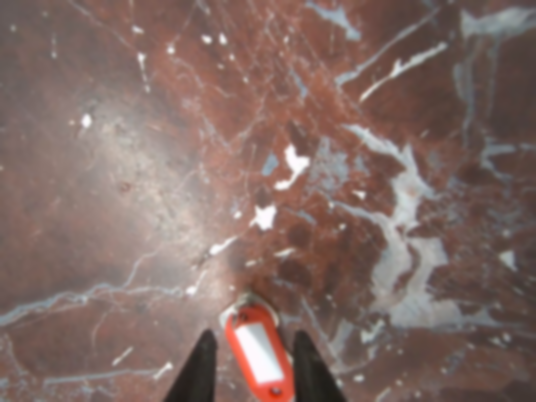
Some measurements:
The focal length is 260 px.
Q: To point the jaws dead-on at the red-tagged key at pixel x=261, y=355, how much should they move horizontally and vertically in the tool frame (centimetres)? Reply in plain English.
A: Needs 0.6 centimeters right and 2.1 centimeters down to point at the red-tagged key at pixel x=261, y=355.
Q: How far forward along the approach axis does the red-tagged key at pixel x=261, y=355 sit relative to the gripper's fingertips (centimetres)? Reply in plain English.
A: 0.9 centimeters forward.
